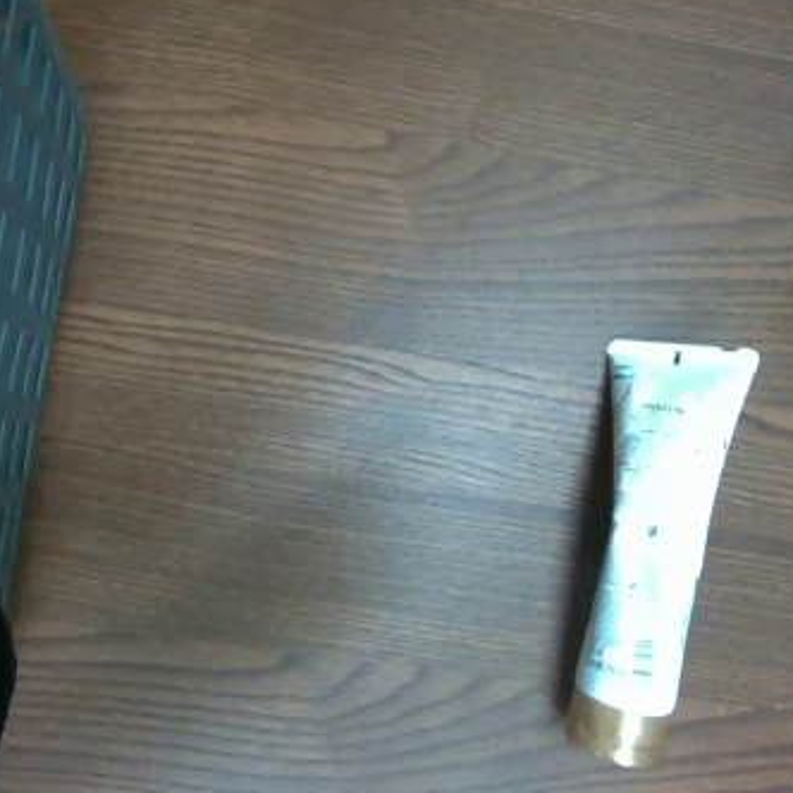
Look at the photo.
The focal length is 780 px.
With respect to the gripper tips, the lateral displacement of the tube is 13.8 centimeters to the right.
Projected onto the approach axis, the distance from the fingertips to the tube comes to 28.4 centimeters.
